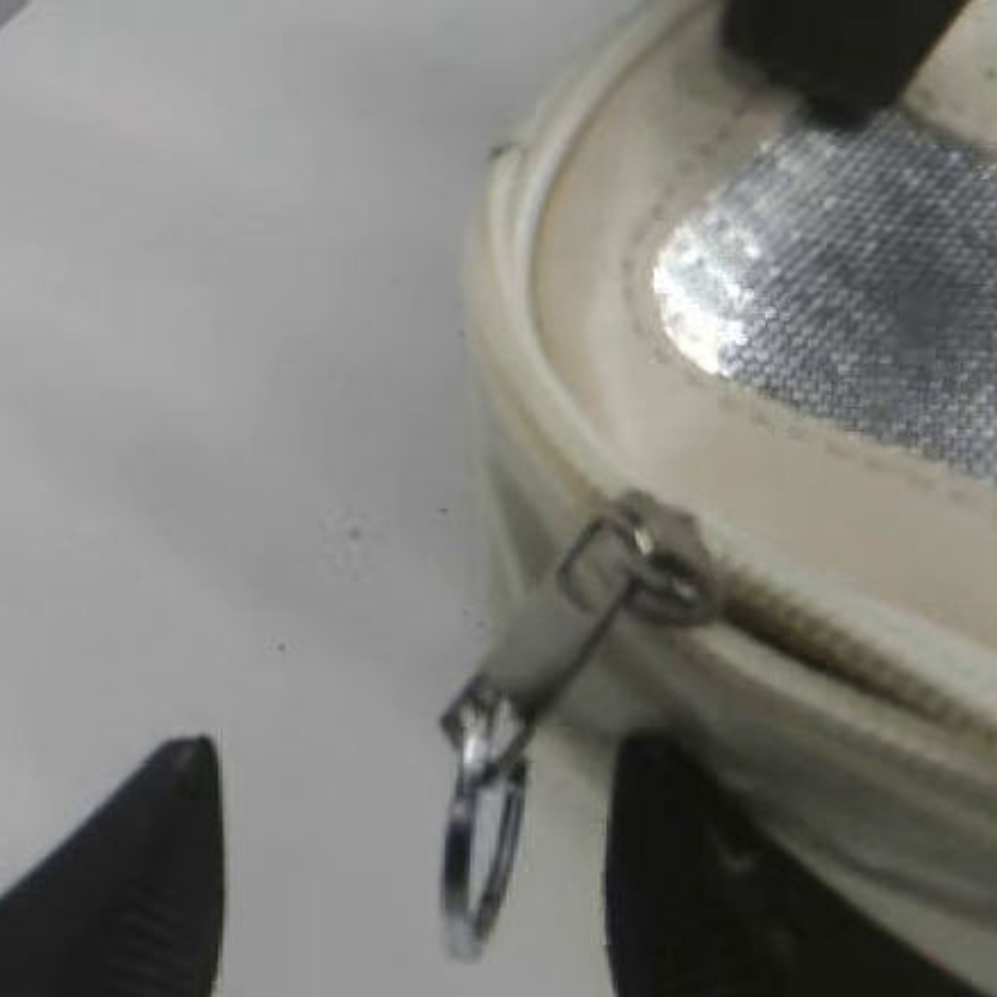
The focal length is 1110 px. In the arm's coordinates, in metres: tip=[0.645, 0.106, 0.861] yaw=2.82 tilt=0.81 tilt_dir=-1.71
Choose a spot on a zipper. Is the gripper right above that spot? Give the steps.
Zipper: pixel (841, 634)
Where the gripper would land: (512, 919)
Error right in the image ≈ 0.039 m
Error up in the image ≈ 0.009 m
Image right, in the arm's axes = (cos(yaw), sin(yaw)) = (cos(2.82), sin(2.82)) = (-0.949, 0.316)
Image up, in the arm's axes = (-sin(yaw), cos(yaw)) = (-0.316, -0.949)
Move = error right × image right + error up × image up = 0.039 × (-0.949, 0.316) + 0.009 × (-0.316, -0.949) = (-0.040, 0.004) m
Goal = tip + move = (0.645, 0.106) + (-0.040, 0.004) = (0.605, 0.110) m
Distance to move = √((-0.040)² + 0.004²) = 0.040 m
Lined up (within 0.02 m)? 0.040 ≥ 0.02, so no
